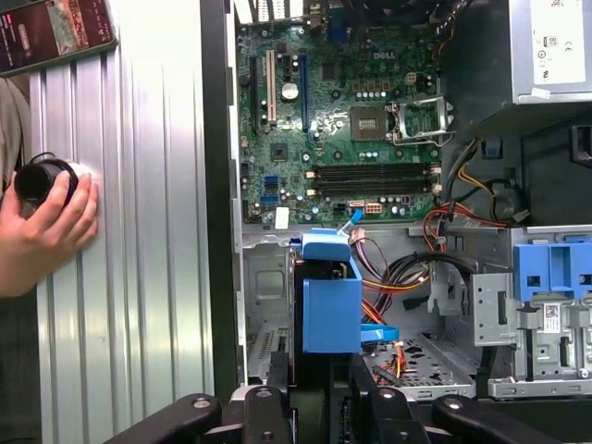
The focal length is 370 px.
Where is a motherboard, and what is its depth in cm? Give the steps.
Position in the image: (329, 148)
Endpoints: (338, 30), (343, 220)
Apparent size = √((343 − 338)² + (220 − 30)²) = 190 px
Actual size ≈ 23.2 cm
Distance from the camera = focal length × actual size ÷ apparent size = 370 × 23.2 ÷ 190 = 45.2 cm
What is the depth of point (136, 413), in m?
0.471
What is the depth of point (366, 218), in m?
0.451
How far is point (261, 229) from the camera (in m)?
0.455
